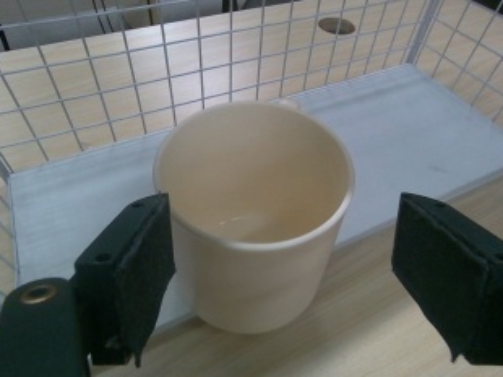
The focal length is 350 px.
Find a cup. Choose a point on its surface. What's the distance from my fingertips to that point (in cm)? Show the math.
Where the fingertips would meet: pixel (278, 218), depth ≈ 11.4 cm
Cup: pixel (253, 169), depth ≈ 19.9 cm
Ahead = object depth − fingertip depth = 19.9 − 11.4 = 8.5 cm
Right of the fingertips ≈ -0.7 cm
Down from the fingertips ≈ -2.2 cm
Total distance = √(ahead² + right² + down²) = √(8.5² + (-0.7)² + (-2.2)²) = 8.8 cm
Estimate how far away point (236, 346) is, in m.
0.200
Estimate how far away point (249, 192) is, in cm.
21.2
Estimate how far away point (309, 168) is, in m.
0.182
